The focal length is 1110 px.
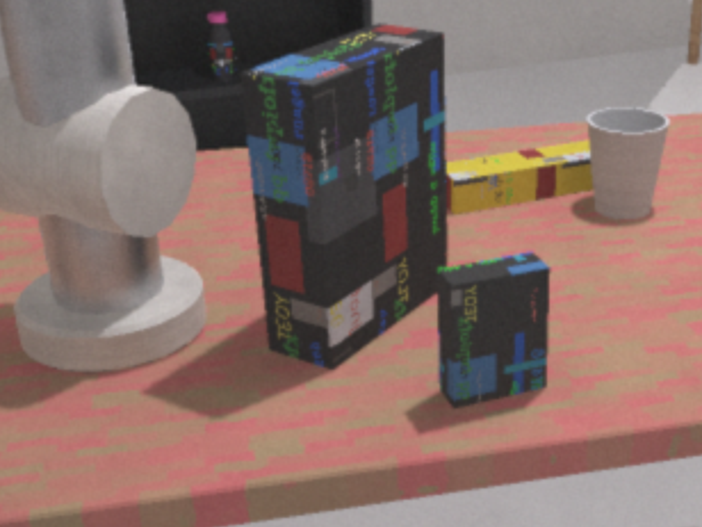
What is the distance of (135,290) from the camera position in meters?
0.849

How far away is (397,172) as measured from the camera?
83.1 centimetres

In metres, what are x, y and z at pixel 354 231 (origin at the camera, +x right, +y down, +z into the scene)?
(0.004, -0.023, 0.801)

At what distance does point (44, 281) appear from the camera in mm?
900

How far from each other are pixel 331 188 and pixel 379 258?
3.56 inches

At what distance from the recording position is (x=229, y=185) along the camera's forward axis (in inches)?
45.82

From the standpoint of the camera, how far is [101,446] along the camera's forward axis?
75.2 cm

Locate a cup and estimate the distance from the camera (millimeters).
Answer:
[625, 158], 1004 millimeters

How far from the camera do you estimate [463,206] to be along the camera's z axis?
3.497 ft

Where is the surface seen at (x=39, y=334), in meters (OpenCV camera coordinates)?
(-0.220, 0.051, 0.834)

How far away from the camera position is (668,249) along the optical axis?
97.3 cm

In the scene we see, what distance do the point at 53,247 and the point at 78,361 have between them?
84 mm

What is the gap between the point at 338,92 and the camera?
0.751 metres

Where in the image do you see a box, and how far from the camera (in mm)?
(347, 188), 783 mm
